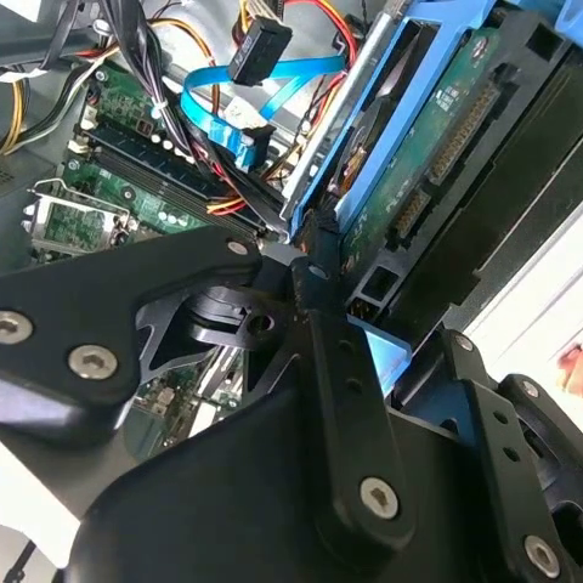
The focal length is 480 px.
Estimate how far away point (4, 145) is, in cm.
33.7
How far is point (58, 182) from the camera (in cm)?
34.9
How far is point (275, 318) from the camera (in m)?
0.107
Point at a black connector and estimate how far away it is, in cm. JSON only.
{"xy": [264, 45], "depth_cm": 16.5}
